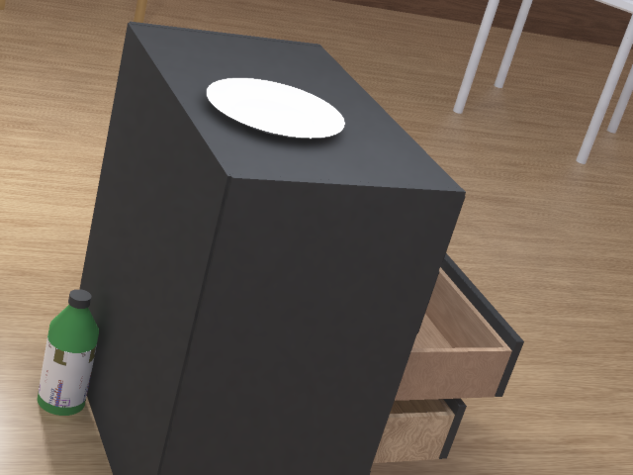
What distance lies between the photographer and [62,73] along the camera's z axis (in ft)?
9.032

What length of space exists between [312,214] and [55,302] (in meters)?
0.767

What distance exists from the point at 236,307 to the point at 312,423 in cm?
22.1

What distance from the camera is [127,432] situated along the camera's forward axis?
1476 mm

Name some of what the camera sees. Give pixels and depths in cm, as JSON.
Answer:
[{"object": "plate", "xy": [275, 108], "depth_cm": 137.8}]

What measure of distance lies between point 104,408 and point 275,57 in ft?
1.783

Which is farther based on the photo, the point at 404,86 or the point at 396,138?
the point at 404,86

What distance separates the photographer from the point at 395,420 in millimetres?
1480

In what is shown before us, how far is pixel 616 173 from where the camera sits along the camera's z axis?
3123mm

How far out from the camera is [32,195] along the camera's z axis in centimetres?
216.8

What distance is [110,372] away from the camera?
1558 mm

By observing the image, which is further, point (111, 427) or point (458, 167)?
point (458, 167)

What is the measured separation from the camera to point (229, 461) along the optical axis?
138.6cm

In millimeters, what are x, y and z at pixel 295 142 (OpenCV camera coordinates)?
(-25, -109, 1307)

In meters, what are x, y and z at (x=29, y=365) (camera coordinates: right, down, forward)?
(-0.432, 0.192, 1.696)

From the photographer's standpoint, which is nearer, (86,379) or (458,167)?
(86,379)

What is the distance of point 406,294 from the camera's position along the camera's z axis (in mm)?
1352

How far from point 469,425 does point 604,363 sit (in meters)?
0.427
